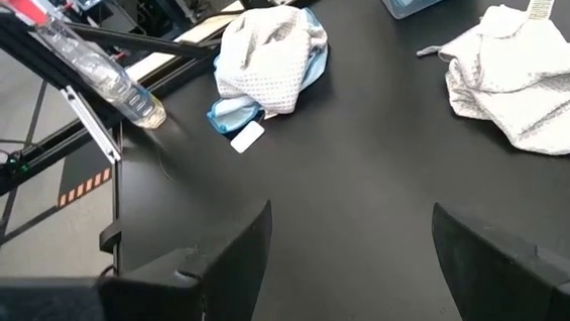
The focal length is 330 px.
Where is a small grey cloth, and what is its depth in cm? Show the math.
Location: (546, 85)
Edges: (502, 130), (558, 31)
Size in pixels = sqrt((558 - 502)^2 + (130 - 31)^2) = 114 px
Physical size ≈ 12.4 cm
Depth = focal length * physical size / size in pixels = 330 * 12.4 / 114 = 35.9 cm
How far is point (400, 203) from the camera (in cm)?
35.4
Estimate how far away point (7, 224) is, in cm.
210.6
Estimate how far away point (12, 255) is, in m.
1.905
